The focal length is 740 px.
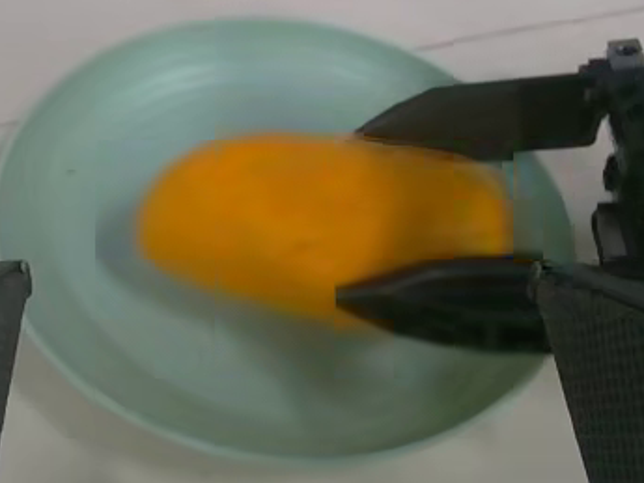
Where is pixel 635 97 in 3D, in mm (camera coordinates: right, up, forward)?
(82, 38, 208)

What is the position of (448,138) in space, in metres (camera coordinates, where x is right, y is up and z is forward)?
(0.038, 0.031, 0.230)

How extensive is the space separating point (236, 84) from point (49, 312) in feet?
0.422

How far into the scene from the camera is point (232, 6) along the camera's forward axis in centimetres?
34.0

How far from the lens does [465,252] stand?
0.203m

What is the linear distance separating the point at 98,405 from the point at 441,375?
0.098 m

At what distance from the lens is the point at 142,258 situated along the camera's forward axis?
229 millimetres

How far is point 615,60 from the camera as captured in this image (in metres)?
0.221

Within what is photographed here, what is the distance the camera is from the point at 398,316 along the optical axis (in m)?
0.190

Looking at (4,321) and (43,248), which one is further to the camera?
(43,248)

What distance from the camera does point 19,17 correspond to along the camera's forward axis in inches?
12.34

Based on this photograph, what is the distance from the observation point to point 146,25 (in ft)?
1.056

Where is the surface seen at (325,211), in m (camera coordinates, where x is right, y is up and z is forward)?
(0.000, 0.008, 0.202)

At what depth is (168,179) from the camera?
0.218 m

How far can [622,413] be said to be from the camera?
0.086m

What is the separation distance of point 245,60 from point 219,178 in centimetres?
10.4

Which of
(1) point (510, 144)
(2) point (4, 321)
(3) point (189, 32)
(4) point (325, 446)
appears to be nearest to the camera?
(2) point (4, 321)

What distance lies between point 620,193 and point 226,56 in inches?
6.30

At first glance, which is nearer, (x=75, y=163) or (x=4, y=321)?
(x=4, y=321)

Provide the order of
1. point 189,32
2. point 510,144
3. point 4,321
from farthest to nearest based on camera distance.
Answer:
point 189,32 > point 510,144 > point 4,321

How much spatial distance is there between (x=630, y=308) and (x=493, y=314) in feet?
0.326

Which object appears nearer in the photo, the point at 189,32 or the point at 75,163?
the point at 75,163

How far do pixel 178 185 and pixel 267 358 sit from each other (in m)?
0.057
